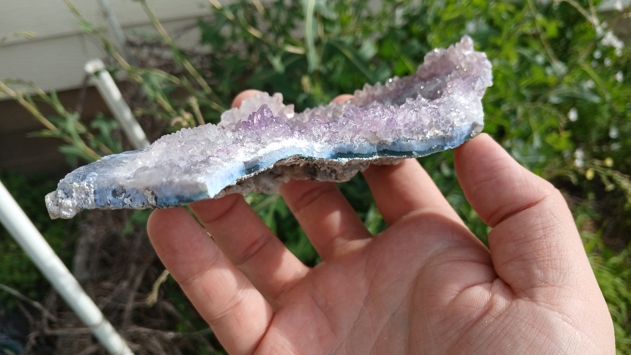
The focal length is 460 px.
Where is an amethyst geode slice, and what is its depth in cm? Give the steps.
Location: (292, 140)
Edges: (46, 204), (491, 84)
Apparent size = sqrt((491 - 46)**2 + (204 - 84)**2) = 461 px
Physical size ~ 15.0 cm
Depth = focal length * physical size / apparent size = 460 * 15.0 / 461 = 15.0 cm
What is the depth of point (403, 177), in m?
0.201
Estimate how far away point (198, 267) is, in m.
0.168
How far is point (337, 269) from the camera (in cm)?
19.1
